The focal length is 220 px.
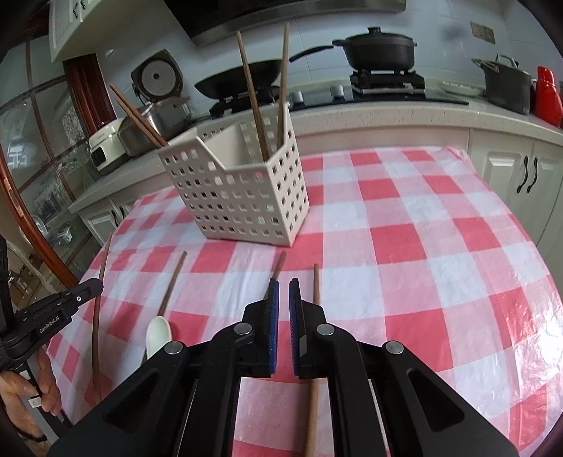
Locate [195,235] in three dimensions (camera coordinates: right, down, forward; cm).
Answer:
(-13.6, 1.0, 33.2)

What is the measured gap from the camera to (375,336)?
0.15 metres

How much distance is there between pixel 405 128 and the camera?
0.37 meters

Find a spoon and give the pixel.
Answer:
(157, 334)

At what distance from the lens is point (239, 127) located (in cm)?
24.9

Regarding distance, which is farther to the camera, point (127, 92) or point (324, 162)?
point (127, 92)

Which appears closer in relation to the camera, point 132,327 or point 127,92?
point 132,327

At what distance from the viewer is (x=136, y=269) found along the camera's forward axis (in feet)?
1.00

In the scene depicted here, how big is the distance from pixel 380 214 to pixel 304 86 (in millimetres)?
817

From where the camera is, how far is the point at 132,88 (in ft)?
2.81

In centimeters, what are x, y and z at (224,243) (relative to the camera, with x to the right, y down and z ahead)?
(-7.8, 2.1, 29.3)

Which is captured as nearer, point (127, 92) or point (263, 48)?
point (263, 48)

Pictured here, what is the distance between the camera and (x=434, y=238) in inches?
8.11

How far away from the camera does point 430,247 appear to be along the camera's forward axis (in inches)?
7.80

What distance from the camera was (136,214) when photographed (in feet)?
1.61

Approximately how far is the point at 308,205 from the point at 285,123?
0.12m

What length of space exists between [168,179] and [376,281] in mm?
572

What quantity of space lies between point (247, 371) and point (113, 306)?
0.31 metres
